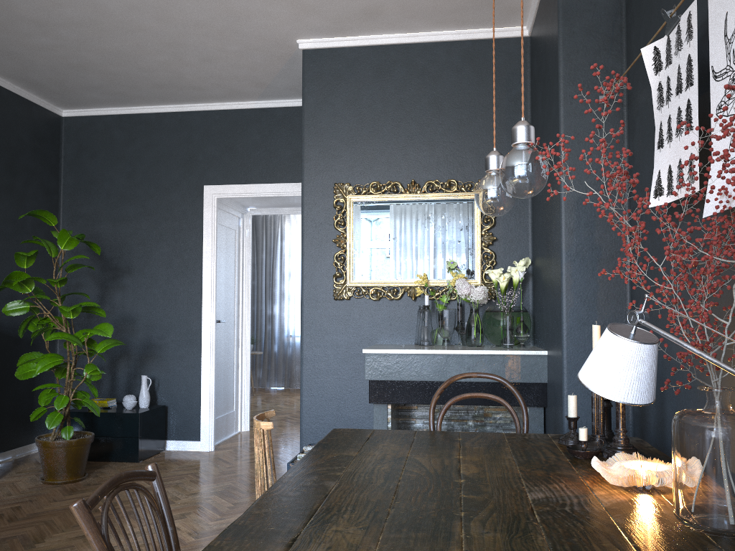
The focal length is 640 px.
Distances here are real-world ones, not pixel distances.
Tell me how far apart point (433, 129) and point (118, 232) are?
3.08 meters

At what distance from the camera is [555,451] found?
6.69 ft

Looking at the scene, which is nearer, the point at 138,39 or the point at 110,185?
the point at 138,39

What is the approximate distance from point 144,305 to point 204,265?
2.15 ft

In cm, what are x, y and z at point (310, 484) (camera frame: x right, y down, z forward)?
(-15, 51, 164)

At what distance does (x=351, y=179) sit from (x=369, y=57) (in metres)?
0.82

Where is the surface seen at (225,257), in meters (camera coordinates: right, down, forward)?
(-1.33, -0.27, 5.97)

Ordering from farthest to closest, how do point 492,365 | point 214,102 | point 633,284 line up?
point 214,102
point 492,365
point 633,284

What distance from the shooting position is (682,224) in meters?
2.21

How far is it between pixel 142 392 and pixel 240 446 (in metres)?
0.98

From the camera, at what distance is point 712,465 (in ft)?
4.08

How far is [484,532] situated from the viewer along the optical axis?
1.28 m

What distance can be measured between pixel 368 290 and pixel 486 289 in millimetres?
763

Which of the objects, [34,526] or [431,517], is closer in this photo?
[431,517]

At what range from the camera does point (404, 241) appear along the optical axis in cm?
411

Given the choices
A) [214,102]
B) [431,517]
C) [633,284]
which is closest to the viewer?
[431,517]

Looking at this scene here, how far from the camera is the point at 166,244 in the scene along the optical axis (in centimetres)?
557

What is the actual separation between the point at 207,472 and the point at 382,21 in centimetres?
336

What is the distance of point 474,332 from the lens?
12.2 ft

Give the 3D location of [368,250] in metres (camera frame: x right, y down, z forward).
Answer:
(0.01, -0.23, 4.14)

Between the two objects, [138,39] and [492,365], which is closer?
[492,365]

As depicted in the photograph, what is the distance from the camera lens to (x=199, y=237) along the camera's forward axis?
5526 millimetres

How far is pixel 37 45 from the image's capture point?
4354 mm
